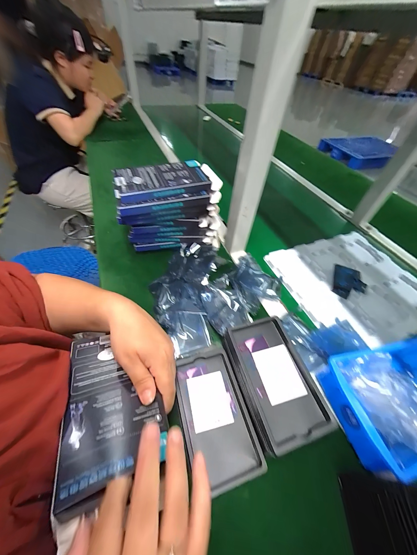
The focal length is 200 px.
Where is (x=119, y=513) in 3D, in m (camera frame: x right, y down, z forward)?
(-0.062, 0.166, 0.143)

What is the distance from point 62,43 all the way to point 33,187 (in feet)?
2.412

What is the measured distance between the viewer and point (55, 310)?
0.293 meters

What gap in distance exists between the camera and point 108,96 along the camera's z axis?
105.8 centimetres

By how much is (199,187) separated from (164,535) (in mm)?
411

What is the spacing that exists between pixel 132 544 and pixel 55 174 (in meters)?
1.435

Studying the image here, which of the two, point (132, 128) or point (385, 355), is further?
point (132, 128)

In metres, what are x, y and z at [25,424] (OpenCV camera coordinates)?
(-0.154, 0.124, 0.172)

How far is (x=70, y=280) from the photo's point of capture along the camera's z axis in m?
0.329

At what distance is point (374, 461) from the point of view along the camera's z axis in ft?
0.837

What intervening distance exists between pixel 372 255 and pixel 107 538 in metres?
0.695

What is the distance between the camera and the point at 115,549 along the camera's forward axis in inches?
5.04

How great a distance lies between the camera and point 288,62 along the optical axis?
10.28 inches

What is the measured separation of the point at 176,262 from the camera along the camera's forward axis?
1.469 feet

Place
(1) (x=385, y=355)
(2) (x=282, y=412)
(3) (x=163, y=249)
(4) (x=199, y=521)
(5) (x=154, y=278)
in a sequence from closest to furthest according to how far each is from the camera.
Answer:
(4) (x=199, y=521), (2) (x=282, y=412), (1) (x=385, y=355), (5) (x=154, y=278), (3) (x=163, y=249)

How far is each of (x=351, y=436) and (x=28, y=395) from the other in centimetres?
39.1

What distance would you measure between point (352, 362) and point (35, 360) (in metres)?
0.421

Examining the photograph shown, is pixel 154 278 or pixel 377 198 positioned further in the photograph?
pixel 377 198

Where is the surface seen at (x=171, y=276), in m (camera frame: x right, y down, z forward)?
(-0.078, -0.003, 0.435)

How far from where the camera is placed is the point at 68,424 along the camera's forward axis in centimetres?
19.5

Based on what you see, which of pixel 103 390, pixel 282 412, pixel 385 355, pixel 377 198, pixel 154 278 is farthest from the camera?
pixel 377 198

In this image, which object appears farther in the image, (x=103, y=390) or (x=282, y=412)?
(x=282, y=412)

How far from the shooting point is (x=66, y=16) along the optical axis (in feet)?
2.775
